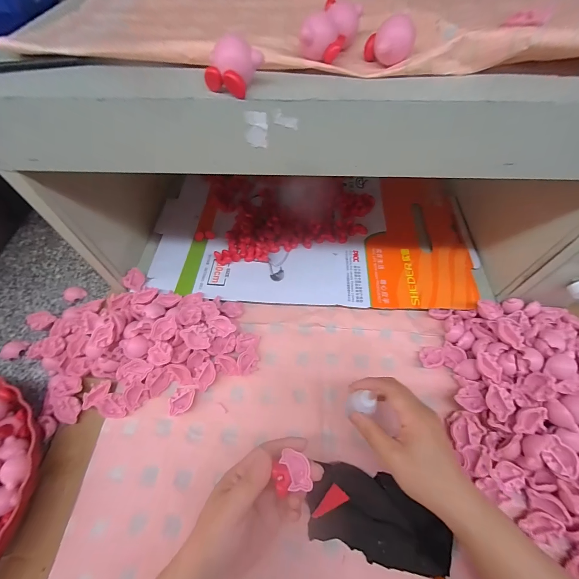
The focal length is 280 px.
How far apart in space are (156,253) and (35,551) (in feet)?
1.194

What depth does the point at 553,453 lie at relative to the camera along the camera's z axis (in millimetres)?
292

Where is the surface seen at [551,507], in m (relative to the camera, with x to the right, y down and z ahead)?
(0.265, 0.220, 0.286)

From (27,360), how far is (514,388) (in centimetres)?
61.8

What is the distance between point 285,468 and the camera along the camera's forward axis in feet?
0.804

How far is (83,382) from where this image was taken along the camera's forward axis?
35.8 cm

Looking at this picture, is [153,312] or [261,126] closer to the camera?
[261,126]

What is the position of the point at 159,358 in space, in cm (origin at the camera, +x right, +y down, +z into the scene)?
(-16.3, 8.7, 35.6)

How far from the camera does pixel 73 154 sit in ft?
0.819

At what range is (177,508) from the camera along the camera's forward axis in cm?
30.0

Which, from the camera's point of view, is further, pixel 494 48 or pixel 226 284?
pixel 226 284

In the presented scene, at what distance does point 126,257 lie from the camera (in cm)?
42.6

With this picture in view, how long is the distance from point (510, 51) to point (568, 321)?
358mm

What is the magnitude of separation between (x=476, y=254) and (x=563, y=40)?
0.304m

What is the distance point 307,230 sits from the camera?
1.551 ft

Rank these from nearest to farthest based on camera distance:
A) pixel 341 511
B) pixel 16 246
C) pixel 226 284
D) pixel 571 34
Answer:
pixel 571 34, pixel 341 511, pixel 226 284, pixel 16 246

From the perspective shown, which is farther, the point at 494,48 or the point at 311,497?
the point at 311,497

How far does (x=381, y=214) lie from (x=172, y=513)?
0.505m

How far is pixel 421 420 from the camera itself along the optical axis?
0.253m

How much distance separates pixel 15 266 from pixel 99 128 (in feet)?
1.246

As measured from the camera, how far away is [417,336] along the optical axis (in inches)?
15.57

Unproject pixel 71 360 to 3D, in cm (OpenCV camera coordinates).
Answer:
(-28.4, 9.3, 37.0)

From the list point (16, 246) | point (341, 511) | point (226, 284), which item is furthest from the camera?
point (16, 246)
